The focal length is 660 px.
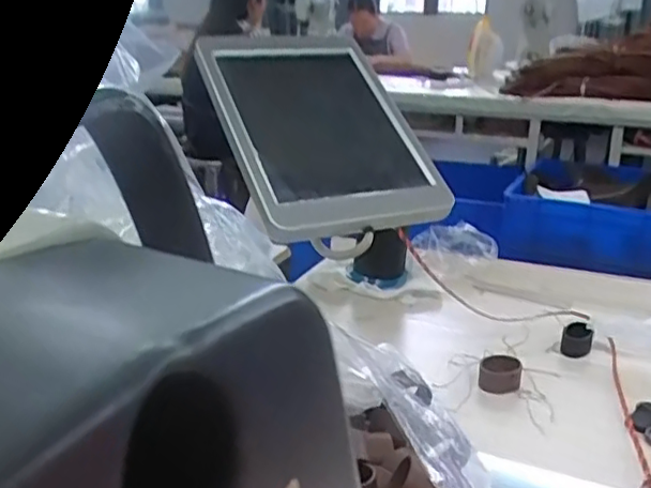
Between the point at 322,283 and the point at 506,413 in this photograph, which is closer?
the point at 506,413

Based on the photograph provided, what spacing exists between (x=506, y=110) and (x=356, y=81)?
2019mm

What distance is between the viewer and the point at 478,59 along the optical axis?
9.040ft

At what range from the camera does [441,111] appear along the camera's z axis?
8.335 feet

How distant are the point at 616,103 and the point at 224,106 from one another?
2.18 meters

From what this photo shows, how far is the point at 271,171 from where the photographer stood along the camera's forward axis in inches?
18.15

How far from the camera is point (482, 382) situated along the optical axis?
0.52 meters

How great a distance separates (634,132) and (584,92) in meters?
0.21

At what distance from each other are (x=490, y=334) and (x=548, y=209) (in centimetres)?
157.6

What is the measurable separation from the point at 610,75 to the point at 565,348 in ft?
6.31

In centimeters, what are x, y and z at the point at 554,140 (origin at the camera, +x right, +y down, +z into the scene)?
(90.9, -41.1, 264.1)

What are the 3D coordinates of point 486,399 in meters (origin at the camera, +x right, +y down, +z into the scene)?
(0.124, 0.120, 0.510)

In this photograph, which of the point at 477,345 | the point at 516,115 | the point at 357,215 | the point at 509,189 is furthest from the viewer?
the point at 516,115

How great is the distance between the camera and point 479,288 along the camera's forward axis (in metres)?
0.71

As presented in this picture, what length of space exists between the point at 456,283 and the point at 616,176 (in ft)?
6.05

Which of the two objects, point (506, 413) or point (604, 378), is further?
point (604, 378)

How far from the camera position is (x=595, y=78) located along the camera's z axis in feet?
7.44

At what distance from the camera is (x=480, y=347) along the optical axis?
601 mm

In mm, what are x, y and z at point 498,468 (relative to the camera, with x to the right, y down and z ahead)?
(109, 142, 419)

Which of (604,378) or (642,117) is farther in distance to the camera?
(642,117)

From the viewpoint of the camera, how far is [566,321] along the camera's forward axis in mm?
598

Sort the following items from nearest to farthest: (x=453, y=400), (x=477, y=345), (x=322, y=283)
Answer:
(x=453, y=400), (x=477, y=345), (x=322, y=283)

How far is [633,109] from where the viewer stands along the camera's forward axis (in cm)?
228.1
